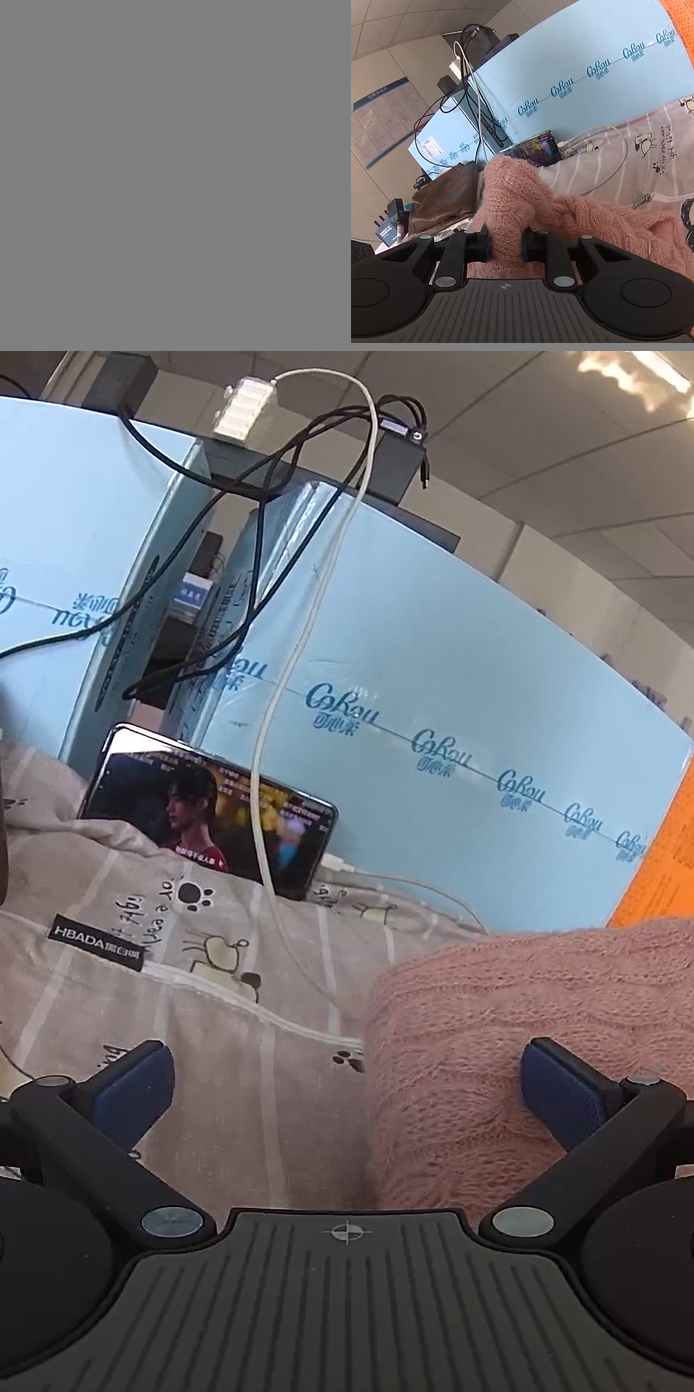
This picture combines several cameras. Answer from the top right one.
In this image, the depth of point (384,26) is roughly 154.4 cm.
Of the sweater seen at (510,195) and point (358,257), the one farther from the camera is point (358,257).
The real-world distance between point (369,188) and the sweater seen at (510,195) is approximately 220.6 cm.
